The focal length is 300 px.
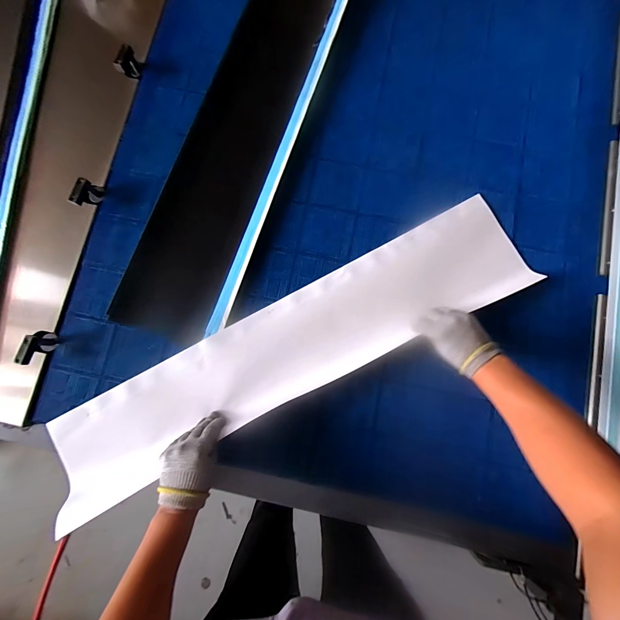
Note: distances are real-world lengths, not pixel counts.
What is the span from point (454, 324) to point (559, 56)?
0.661 m

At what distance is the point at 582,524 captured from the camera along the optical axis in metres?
0.281

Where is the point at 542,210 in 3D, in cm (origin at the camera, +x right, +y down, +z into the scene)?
(45.4, -19.4, 58.4)

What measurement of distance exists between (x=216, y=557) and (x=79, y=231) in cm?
112.6

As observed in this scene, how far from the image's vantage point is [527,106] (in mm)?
615

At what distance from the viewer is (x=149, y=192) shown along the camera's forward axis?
1.981ft

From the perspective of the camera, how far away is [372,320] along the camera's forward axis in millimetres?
531

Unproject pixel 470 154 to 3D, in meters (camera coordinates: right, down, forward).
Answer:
(0.321, -0.309, 0.598)

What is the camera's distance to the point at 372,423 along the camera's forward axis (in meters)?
0.525

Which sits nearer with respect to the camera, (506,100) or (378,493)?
(378,493)

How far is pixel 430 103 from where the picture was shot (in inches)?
23.94

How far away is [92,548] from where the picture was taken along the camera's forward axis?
1.043 m

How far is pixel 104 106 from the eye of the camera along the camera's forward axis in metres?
0.737

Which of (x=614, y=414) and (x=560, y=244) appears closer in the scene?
(x=614, y=414)

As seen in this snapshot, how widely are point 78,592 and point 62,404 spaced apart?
1.023 m

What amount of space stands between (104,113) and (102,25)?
0.236 m

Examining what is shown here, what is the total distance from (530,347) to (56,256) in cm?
95.9

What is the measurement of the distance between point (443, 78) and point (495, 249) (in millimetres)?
377

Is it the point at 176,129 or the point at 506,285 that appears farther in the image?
the point at 176,129

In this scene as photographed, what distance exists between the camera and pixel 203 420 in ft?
1.639

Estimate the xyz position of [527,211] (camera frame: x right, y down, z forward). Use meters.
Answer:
(0.424, -0.192, 0.585)
